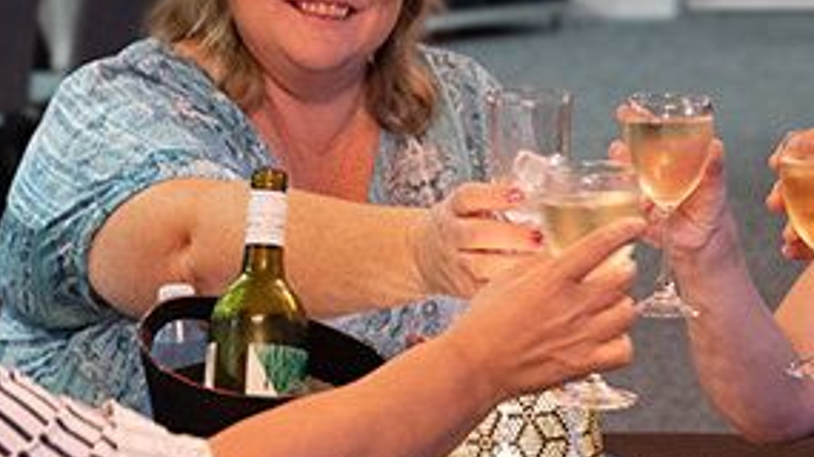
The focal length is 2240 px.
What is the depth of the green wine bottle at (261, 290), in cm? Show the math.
Opposite edges: (258, 169), (258, 398)
Actual size: about 18.5 cm
Size in the image = 398 - 169 = 229 px
Distance from the camera = focal length * actual size / size in the image = 2240 * 18.5 / 229 = 181.0 cm
